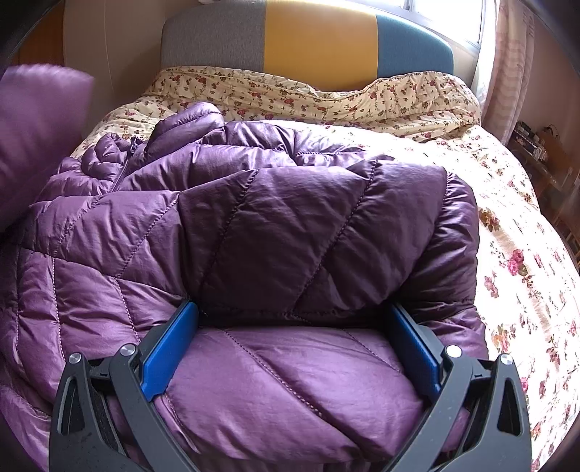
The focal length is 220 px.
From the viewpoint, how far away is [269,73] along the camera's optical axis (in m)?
0.56

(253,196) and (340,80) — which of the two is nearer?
(253,196)

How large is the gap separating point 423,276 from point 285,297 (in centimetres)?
6.2

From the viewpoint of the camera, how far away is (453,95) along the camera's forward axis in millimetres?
522

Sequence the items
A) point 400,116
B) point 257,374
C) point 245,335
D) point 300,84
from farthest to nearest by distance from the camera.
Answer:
point 400,116, point 300,84, point 245,335, point 257,374

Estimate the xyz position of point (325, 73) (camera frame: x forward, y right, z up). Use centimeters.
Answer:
(55.6, 11.4, 54.0)

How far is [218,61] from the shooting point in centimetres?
52.2

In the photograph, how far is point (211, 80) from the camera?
541mm

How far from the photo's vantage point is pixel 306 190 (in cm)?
8.8

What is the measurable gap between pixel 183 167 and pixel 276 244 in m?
0.11

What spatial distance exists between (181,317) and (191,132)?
0.17m

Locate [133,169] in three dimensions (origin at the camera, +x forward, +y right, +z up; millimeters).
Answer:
(157, -141, 66)

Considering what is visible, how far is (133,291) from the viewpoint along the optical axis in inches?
3.34

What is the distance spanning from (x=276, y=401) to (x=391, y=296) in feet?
0.23

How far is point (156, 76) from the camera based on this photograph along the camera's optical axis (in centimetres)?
51.4

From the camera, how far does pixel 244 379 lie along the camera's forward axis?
6.5 cm
